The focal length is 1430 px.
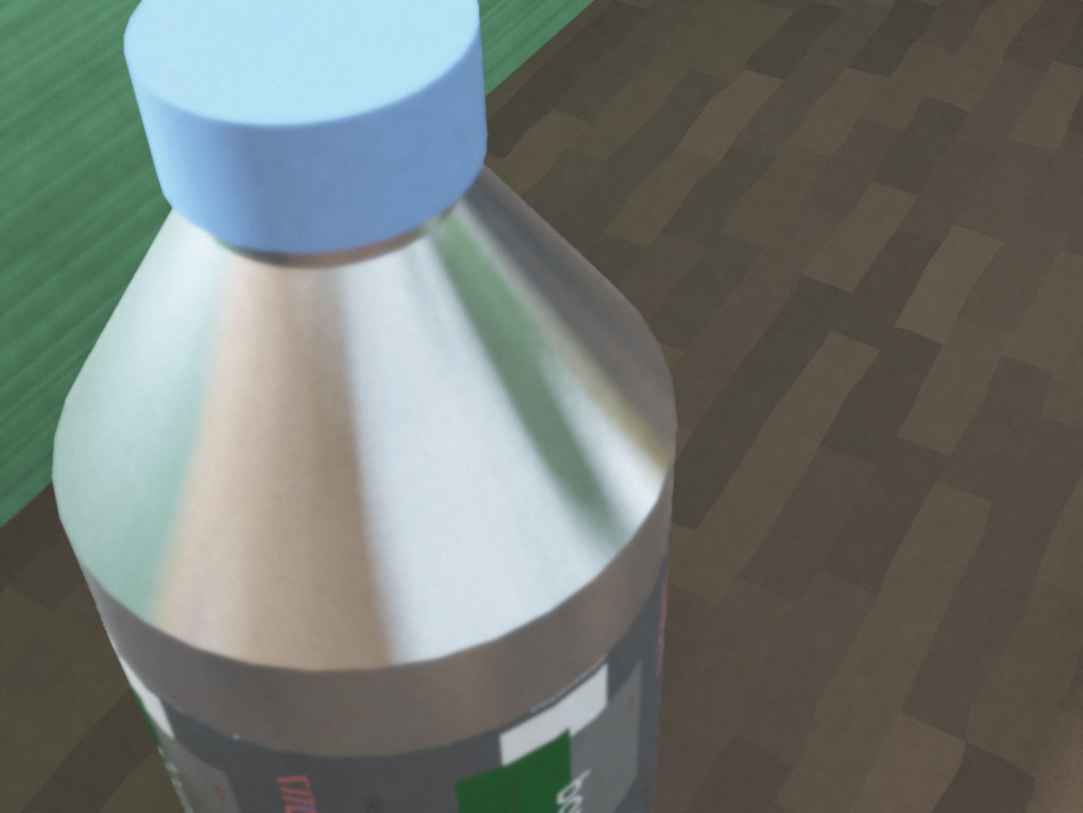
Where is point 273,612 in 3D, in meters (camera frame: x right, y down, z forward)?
(-0.025, 0.019, 0.132)

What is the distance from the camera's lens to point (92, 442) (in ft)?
0.466

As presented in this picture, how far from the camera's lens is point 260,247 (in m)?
0.121

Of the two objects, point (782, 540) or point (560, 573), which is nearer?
point (560, 573)

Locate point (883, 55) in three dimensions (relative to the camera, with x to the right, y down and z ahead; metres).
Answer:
(0.095, -0.097, 0.396)

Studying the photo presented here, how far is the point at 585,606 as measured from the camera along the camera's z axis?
0.464 ft

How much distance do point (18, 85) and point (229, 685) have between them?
0.495 ft

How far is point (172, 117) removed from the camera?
0.376ft

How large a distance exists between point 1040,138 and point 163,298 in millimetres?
292

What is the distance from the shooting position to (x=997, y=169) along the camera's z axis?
1.178 feet

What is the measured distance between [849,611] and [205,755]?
148mm

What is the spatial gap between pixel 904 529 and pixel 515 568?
164mm

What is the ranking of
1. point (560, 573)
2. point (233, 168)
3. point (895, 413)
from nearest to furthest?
point (233, 168)
point (560, 573)
point (895, 413)

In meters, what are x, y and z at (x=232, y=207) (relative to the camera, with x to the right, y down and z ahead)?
(-0.026, -0.016, 0.118)

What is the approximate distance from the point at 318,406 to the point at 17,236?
0.158m

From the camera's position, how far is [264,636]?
0.133 m

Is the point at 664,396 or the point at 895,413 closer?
the point at 664,396

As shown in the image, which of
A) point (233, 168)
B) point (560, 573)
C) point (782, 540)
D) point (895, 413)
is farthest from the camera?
point (895, 413)

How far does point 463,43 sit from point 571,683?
67 millimetres

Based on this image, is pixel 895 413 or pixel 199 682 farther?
pixel 895 413

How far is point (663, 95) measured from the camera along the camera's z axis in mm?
386

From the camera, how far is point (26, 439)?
284mm

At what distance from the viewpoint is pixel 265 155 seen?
0.372 ft
